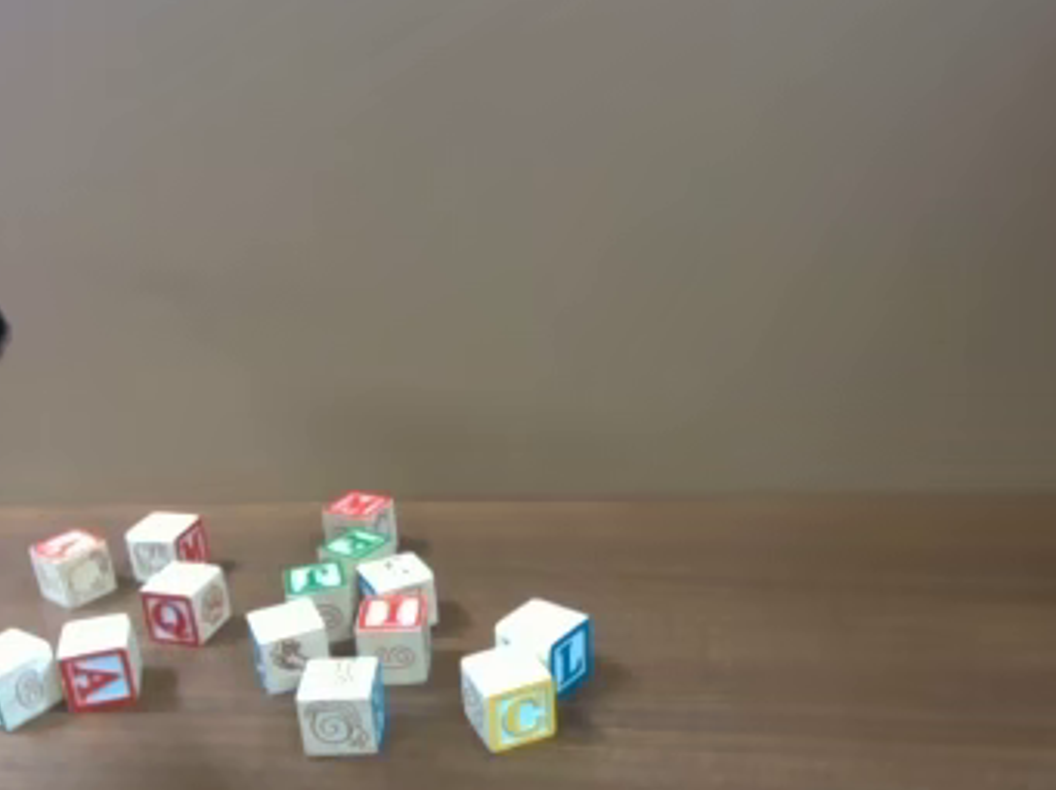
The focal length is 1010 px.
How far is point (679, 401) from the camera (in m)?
0.61
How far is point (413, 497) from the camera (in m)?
0.65
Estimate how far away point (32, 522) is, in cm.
64.2
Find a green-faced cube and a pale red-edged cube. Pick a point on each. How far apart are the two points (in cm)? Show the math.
Green-faced cube: at (317, 583), depth: about 48.4 cm
Pale red-edged cube: at (184, 593), depth: about 48.7 cm
Offset across the image: about 6.5 cm
Depth offset = 48.7 - 48.4 = 0.3 cm
Straight-line distance = sqrt(offset across the image^2 + depth offset^2) = sqrt(6.5^2 + 0.3^2) = 6.5 cm
